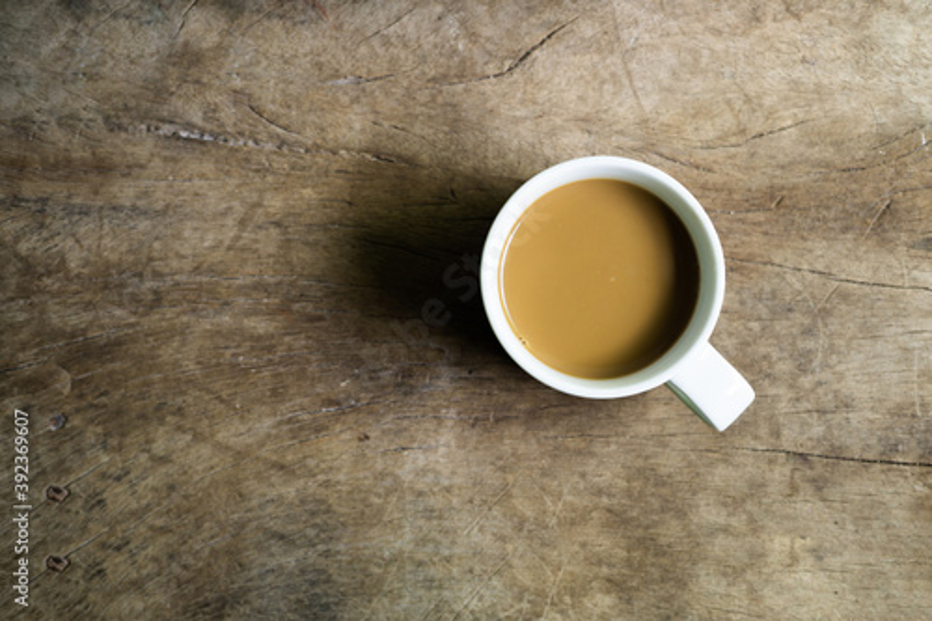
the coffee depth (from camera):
26 centimeters
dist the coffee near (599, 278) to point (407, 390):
8 centimeters
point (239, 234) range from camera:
29 centimeters
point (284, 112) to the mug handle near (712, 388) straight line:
18 centimeters
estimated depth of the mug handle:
25 centimeters
